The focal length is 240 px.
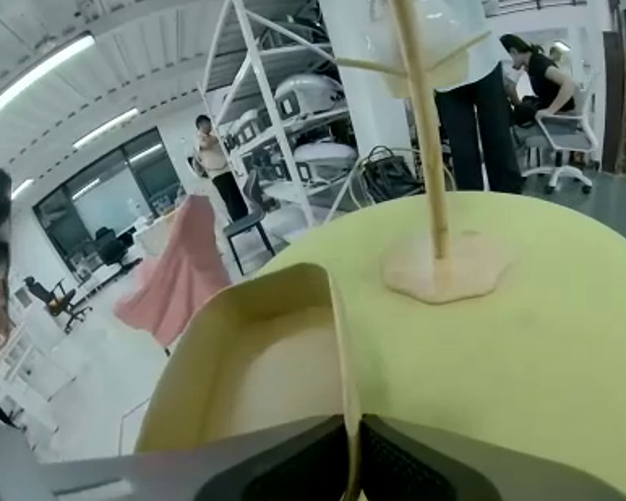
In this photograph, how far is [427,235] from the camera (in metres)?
0.343

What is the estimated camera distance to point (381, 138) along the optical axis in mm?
1317

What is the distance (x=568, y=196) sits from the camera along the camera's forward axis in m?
1.101

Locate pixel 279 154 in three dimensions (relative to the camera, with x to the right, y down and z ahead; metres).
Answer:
(-0.289, -0.806, 2.079)

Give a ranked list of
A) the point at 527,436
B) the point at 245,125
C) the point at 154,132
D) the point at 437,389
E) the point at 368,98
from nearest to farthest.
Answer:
the point at 527,436, the point at 437,389, the point at 368,98, the point at 245,125, the point at 154,132

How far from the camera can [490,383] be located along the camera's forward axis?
0.443 ft

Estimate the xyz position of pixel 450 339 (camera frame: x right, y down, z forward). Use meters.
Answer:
(0.121, 0.077, 0.184)

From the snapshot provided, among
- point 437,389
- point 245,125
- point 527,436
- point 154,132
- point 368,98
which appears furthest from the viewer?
point 154,132

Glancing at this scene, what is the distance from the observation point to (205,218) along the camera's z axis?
1267 millimetres

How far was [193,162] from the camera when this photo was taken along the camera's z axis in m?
3.199

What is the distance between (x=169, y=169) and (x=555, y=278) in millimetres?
6370

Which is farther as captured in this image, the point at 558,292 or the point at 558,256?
the point at 558,256

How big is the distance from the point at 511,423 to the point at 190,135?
20.828 feet

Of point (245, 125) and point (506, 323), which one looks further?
point (245, 125)

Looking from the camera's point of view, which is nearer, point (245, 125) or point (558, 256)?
point (558, 256)

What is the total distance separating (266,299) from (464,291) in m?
0.202

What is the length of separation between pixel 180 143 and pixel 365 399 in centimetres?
627.9

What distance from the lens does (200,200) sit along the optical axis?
3.939ft

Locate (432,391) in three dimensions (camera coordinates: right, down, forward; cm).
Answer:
(9.0, 10.8, 15.2)

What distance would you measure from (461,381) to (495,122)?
1345 millimetres

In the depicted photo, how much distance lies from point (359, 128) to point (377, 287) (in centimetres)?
134.5

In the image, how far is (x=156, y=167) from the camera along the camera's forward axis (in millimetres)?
5099

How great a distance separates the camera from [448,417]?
0.426 feet
